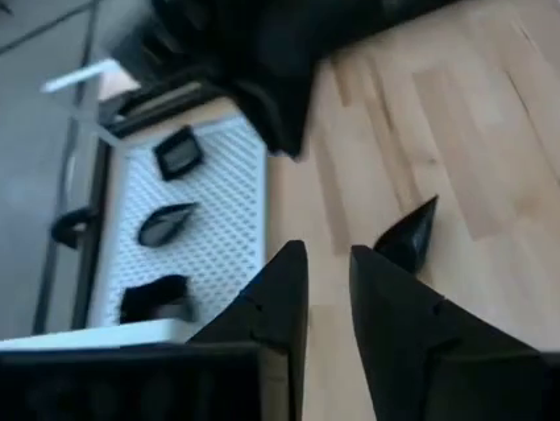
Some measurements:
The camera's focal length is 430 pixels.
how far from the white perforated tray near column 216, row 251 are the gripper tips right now roughly 402 millimeters
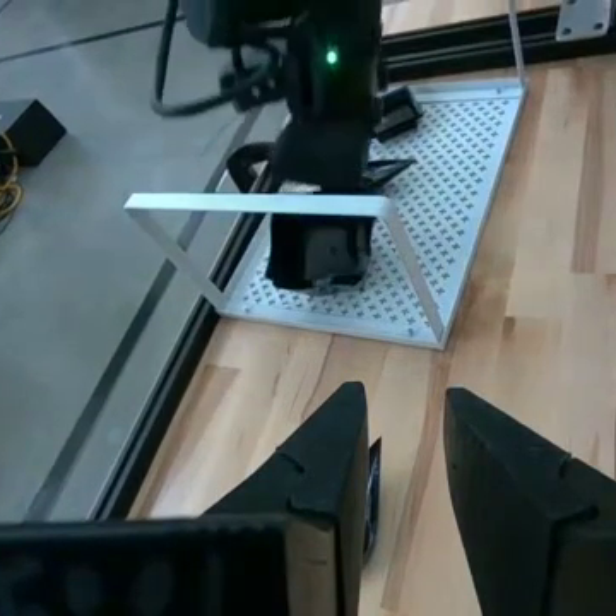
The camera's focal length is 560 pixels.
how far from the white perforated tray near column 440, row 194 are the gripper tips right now roughly 443 millimeters
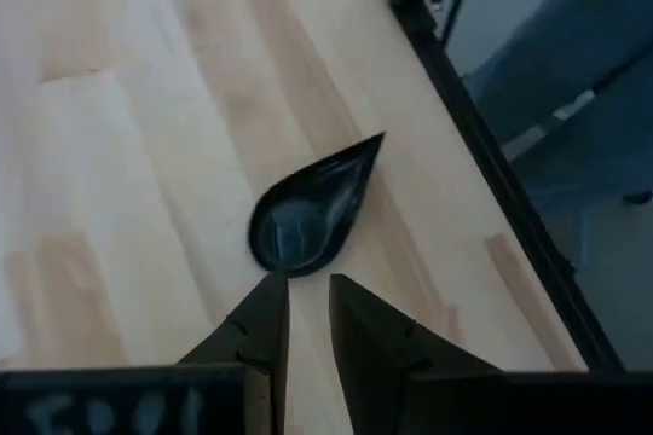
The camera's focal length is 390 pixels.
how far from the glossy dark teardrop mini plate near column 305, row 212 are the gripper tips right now roughly 103 millimeters
